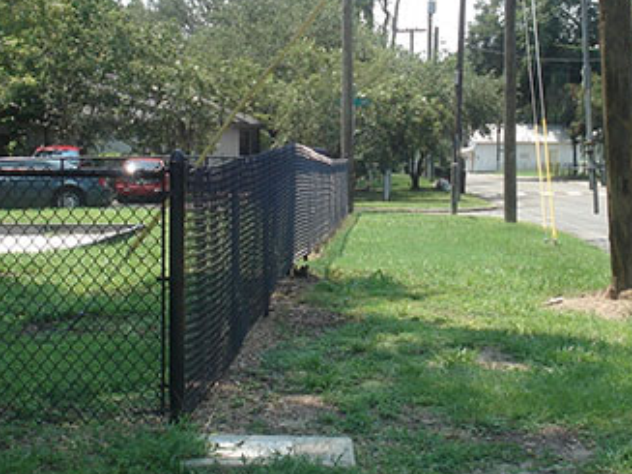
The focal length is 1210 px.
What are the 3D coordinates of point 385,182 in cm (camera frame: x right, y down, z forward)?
(267, -209, 4653)

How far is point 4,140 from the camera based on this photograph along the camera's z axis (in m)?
41.7

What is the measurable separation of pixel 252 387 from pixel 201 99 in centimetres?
3282

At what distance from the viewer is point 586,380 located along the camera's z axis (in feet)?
25.6

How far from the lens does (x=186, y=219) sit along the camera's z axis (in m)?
6.50

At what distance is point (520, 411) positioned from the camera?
692cm

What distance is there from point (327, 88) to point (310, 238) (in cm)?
2772

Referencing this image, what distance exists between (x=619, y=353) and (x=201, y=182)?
3.71 metres

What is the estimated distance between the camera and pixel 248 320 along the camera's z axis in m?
9.08

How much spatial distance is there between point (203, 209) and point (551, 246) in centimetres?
1406

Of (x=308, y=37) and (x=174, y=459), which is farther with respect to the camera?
(x=308, y=37)

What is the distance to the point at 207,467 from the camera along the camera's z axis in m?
5.72

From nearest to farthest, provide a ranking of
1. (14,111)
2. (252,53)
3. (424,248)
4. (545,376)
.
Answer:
(545,376) < (424,248) < (14,111) < (252,53)

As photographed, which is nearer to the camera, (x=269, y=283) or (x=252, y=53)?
(x=269, y=283)

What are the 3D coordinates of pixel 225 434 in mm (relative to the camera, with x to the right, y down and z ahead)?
(-468, 1009, 6386)

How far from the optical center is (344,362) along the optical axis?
851 centimetres

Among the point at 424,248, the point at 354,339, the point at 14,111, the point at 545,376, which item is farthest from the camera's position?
the point at 14,111

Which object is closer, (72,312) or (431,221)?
(72,312)

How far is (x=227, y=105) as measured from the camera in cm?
4067

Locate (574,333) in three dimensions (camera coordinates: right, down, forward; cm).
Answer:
(209, 77, 988)

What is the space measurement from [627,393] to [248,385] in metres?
2.30

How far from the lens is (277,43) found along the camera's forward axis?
53184 mm

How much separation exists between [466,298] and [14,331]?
4.85 metres
